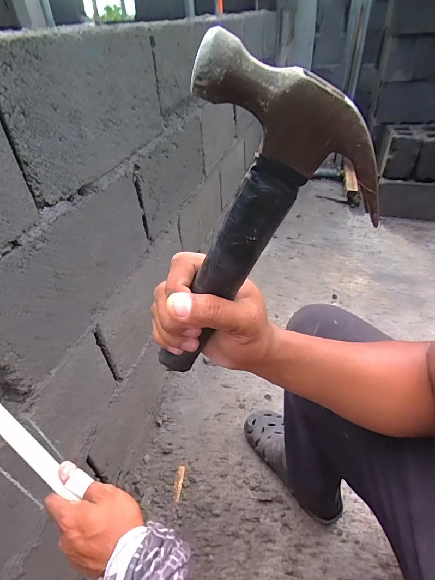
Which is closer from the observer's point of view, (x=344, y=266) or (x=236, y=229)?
(x=236, y=229)

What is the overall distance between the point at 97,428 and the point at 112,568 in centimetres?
33.2

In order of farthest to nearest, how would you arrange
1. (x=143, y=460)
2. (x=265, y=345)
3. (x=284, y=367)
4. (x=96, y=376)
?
(x=143, y=460) > (x=96, y=376) > (x=284, y=367) > (x=265, y=345)

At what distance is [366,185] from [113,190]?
1.623 feet

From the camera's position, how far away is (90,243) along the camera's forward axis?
1.803 feet

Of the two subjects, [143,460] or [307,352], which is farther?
[143,460]

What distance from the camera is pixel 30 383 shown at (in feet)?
1.525

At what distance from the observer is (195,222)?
104.9cm

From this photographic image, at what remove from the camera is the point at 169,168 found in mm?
801

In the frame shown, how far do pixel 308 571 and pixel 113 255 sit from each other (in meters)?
0.739

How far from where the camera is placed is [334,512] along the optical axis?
0.708 metres

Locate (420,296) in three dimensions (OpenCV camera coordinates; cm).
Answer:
(82.5, 2.8, 135.5)

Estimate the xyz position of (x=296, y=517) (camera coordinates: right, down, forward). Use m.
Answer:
(0.176, 0.507, 0.743)

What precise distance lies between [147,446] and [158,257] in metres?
0.497

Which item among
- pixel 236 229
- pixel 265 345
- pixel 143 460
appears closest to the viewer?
pixel 236 229

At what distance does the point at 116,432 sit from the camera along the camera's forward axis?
72.0 centimetres

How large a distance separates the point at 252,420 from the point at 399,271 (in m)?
1.048

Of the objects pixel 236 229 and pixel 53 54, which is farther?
pixel 53 54

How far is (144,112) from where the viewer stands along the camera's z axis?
638 millimetres

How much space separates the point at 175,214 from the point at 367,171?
0.743 m

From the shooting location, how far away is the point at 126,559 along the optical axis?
333mm

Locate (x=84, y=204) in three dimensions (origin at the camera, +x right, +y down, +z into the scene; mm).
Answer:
(-209, -135, 525)

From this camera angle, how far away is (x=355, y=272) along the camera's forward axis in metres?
1.481
